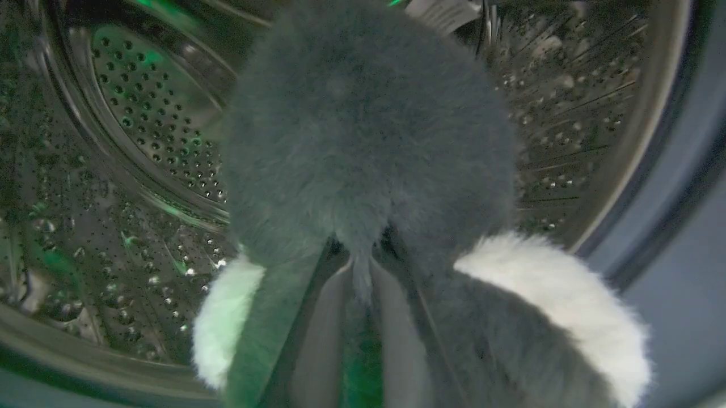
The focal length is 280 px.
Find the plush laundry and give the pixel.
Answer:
[363,131]

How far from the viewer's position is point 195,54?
0.30m

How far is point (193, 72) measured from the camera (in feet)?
1.03

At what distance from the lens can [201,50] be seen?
302mm

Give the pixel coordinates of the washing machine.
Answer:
[159,131]
